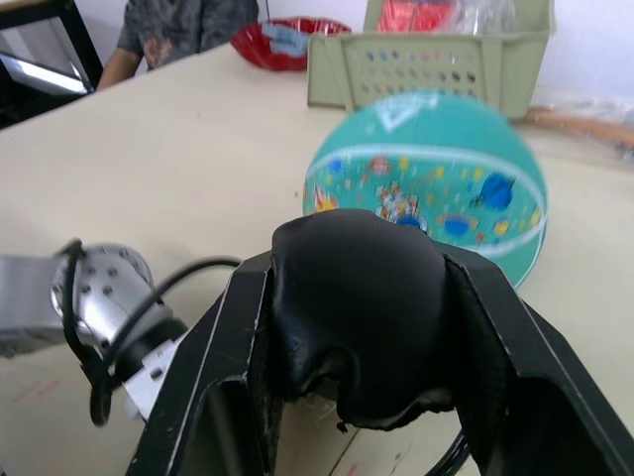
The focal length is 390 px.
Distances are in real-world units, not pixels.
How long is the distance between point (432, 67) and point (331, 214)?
47.9 cm

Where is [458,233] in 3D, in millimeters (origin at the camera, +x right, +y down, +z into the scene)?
(81, -1, 220)

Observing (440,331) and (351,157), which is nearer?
(440,331)

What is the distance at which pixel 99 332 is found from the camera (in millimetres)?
227

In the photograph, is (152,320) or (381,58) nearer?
(152,320)

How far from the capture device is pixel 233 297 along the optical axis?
2.66 inches

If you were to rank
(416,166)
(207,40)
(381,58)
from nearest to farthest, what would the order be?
(416,166)
(381,58)
(207,40)

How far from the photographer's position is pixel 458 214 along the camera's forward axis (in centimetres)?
21.6

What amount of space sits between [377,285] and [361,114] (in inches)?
8.66

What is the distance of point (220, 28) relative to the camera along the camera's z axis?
99.6 cm

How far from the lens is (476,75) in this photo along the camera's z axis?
46.8cm

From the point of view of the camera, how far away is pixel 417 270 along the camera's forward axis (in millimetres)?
69

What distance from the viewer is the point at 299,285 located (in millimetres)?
66

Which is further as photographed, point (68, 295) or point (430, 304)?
point (68, 295)

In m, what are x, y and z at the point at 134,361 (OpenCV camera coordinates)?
(-0.107, 0.074, 0.222)

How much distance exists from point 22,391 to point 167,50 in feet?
3.524

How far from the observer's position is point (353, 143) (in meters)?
0.248

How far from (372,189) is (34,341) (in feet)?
0.760

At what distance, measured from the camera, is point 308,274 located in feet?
0.218

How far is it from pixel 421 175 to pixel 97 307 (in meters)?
0.208

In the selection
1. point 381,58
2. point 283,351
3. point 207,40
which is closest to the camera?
point 283,351

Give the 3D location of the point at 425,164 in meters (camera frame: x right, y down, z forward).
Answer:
(0.061, -0.040, 0.216)

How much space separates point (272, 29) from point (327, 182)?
644 millimetres
